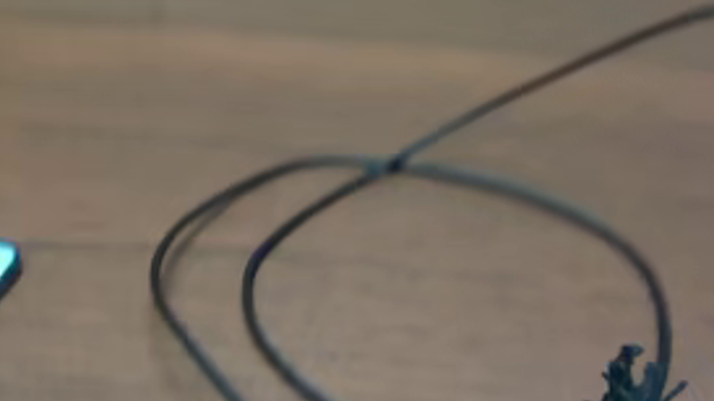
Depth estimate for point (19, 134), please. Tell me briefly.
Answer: Around 47.7cm.
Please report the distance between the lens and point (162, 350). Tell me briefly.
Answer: Approximately 34.9cm.
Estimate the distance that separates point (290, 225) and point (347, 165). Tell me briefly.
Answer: approx 6.8cm
